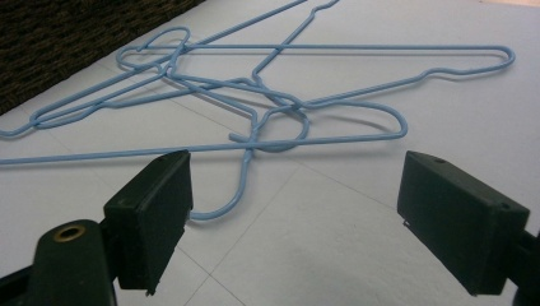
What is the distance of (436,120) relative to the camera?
20.6cm

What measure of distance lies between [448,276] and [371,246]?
0.127 ft

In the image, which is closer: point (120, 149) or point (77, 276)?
point (77, 276)

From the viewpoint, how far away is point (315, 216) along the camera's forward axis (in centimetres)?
17.0

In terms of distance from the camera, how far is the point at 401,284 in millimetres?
139

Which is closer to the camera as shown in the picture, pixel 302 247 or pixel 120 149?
pixel 302 247

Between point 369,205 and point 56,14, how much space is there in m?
0.352

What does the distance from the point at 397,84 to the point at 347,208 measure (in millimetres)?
128

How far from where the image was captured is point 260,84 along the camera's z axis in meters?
0.260

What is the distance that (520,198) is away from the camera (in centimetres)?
16.0

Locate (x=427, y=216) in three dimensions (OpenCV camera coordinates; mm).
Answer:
(48, 19, 84)

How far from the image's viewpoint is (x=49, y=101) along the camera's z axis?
11.47 inches

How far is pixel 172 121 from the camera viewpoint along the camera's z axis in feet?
0.801

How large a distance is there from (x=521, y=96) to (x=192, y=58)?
303 mm

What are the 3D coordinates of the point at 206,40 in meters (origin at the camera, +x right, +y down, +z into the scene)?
(-0.074, -0.133, 0.328)

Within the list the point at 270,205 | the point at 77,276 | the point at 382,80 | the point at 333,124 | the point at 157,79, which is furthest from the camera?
the point at 157,79

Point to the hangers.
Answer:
(280, 102)

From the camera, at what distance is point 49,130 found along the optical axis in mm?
258
